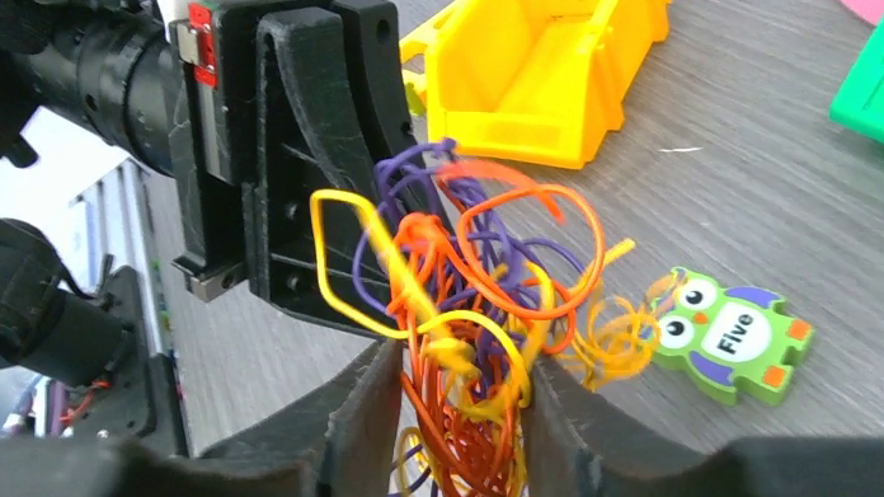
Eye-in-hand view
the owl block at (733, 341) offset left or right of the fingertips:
right: 12.3 centimetres
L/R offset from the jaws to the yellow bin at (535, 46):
right: 5.6 centimetres
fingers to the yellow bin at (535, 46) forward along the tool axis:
36.0 centimetres
